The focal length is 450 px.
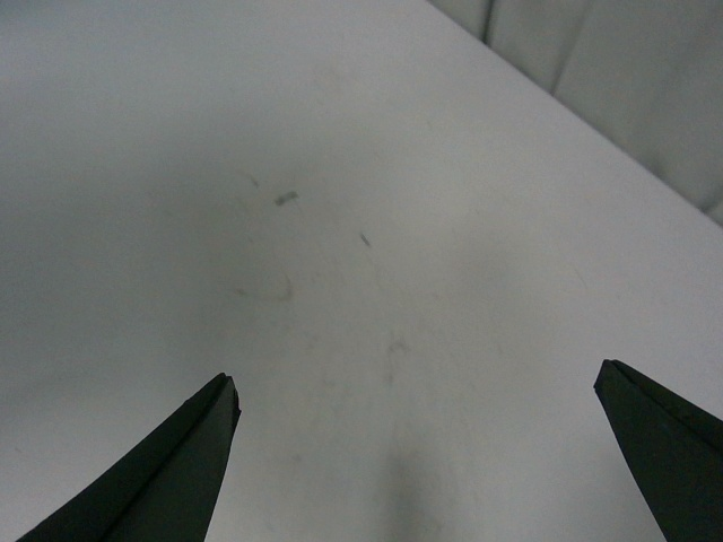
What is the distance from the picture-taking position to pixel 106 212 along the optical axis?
255mm

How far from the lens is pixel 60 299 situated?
221mm

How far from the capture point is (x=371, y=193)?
0.29 metres

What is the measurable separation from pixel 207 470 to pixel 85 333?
0.537ft

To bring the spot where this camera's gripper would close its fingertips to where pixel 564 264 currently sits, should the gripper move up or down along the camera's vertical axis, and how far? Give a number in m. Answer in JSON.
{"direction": "up", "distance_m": 0.030}

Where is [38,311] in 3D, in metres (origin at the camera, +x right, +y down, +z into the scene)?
(-0.157, 0.017, 0.217)

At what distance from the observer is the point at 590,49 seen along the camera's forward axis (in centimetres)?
30.2

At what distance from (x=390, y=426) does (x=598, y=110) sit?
27.2 centimetres

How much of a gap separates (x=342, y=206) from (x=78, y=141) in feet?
0.57

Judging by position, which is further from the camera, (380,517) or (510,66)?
(510,66)

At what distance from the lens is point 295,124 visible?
0.32 meters

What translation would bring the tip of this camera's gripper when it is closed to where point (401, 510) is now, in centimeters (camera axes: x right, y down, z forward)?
(0.8, 7.3, 8.2)

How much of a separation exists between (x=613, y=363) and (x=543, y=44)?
32.3cm

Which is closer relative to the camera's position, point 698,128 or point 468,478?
point 468,478

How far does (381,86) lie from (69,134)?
22.5 centimetres

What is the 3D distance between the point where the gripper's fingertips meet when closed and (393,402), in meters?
0.12

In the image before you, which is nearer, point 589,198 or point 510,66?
point 589,198

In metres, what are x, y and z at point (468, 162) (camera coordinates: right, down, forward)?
(0.075, -0.080, 0.315)

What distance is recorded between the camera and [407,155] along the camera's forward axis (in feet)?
1.03

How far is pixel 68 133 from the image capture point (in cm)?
28.8

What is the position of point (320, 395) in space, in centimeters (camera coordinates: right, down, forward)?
(-1.9, 5.5, 20.7)

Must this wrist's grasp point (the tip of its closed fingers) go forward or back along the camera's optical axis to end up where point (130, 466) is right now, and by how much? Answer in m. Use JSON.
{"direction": "back", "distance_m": 0.030}

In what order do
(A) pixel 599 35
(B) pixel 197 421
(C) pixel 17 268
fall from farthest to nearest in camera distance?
1. (A) pixel 599 35
2. (C) pixel 17 268
3. (B) pixel 197 421

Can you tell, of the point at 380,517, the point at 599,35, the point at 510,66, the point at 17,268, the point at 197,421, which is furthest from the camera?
the point at 510,66

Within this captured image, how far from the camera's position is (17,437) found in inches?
7.31

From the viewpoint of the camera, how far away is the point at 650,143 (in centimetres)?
30.0

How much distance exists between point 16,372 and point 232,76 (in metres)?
0.25
